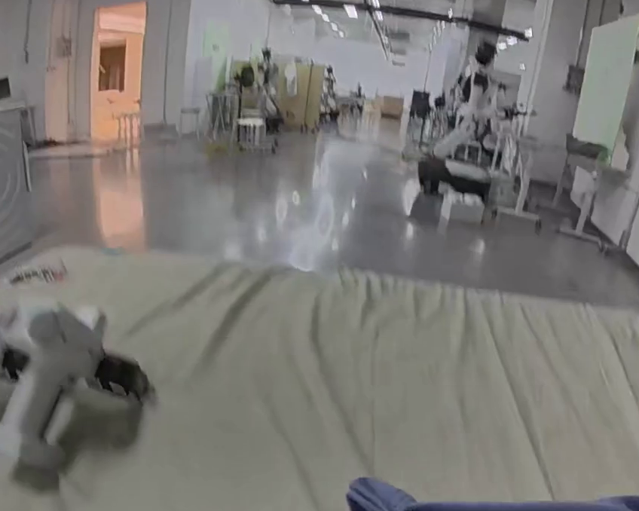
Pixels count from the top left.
> At what distance from the camera does the surface at x=444, y=374 appear?
(A) 0.62 m
(B) 1.18 m
A
> At what distance from the camera does the surface at x=134, y=285 appear?
(A) 0.84 m
(B) 1.50 m
A
> At what distance from the camera does the surface at x=117, y=222 appear?
(A) 6.41 m
(B) 1.37 m
(C) 2.96 m
C
> At what distance from the camera does the surface at x=488, y=247 appear?
(A) 6.47 m
(B) 2.83 m
(C) 4.28 m
B
> At what distance from the camera does the surface at x=587, y=27 appear?
(A) 11.62 m
(B) 4.49 m
(C) 2.79 m
(D) 7.22 m
B
> At what distance from the camera does the surface at x=331, y=355 appear?
(A) 0.35 m
(B) 0.65 m
B
> Where along the depth axis is the surface at x=240, y=174, counting from the camera?
(A) 0.84 m
(B) 2.53 m
(C) 1.46 m
(D) 4.38 m
D
> Tell me the distance between the surface at x=587, y=27 and the surface at x=134, y=285.
(A) 9.24 m
(B) 6.15 m
B
